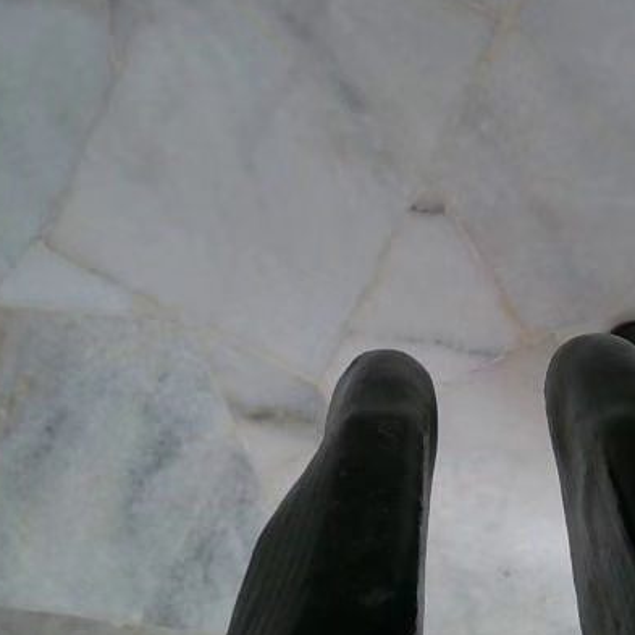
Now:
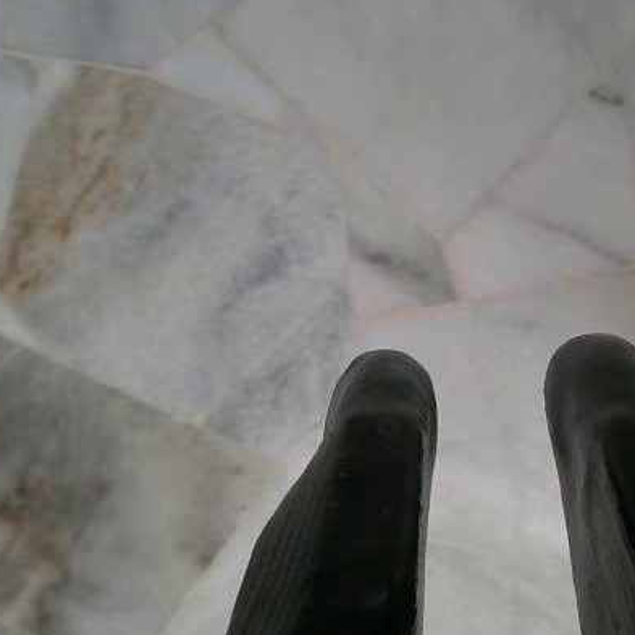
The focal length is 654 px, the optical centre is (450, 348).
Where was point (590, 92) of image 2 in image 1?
[411, 209]
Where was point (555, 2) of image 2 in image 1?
[353, 135]
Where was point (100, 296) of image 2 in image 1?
[5, 526]
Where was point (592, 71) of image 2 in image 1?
[407, 189]
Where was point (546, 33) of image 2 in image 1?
[354, 165]
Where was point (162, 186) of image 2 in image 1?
[35, 403]
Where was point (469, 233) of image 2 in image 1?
[340, 368]
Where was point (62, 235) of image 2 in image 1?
out of view
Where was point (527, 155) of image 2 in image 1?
[371, 282]
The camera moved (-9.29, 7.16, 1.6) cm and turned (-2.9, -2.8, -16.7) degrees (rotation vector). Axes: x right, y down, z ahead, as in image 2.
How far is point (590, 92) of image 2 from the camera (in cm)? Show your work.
Match in image 1: (411, 209)
Lens distortion: small
Corrected for the turn = (411, 209) rotated by (2.9, 2.8, 16.7) degrees = (489, 174)
Parallax in x = 489 - 590 = -101 px
Pixels from centre = 489 - 450 = 39 px
Depth = (focal length × move right - pixels from centre × move ahead) / parallax = (654 × (-9.29) - 39 × 1.6) / (-101) = (-6075.66 - 62.4) / (-101) = -6138.06 / (-101) = 60.8 cm
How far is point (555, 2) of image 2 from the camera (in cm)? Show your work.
Match in image 1: (353, 135)
Lens distortion: small
Corrected for the turn = (353, 135) rotated by (2.9, 2.8, 16.7) degrees = (454, 84)
Parallax in x = 454 - 555 = -101 px
Pixels from centre = 454 - 450 = 4 px
Depth = (focal length × move right - pixels from centre × move ahead) / parallax = (654 × (-9.29) - 4 × 1.6) / (-101) = (-6075.66 - 6.4) / (-101) = -6082.06 / (-101) = 60.2 cm
